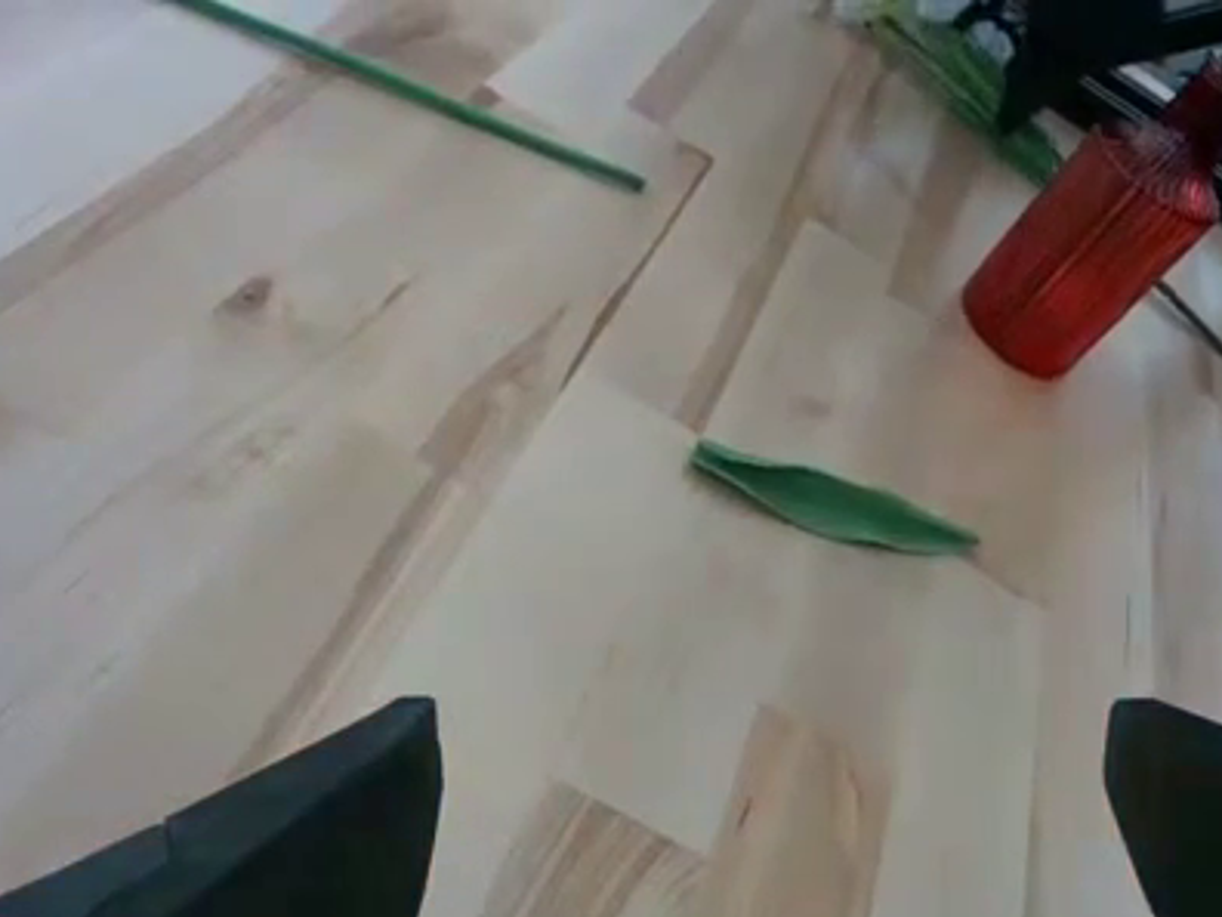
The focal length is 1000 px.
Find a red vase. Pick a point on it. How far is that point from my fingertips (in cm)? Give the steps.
Where the fingertips would meet: at (783, 740), depth ≈ 11.0 cm
Red vase: at (1124, 211), depth ≈ 36.5 cm
Forward = object depth - fingertip depth = 36.5 - 11.0 = 25.5 cm
Right of the fingertips ≈ 14.9 cm
Down from the fingertips ≈ -14.9 cm
Straight-line distance = √(forward² + right² + down²) = √(25.5² + 14.9² + (-14.9)²) = 33.1 cm
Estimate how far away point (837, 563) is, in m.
0.307
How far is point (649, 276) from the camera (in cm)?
34.8
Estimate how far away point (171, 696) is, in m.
0.203
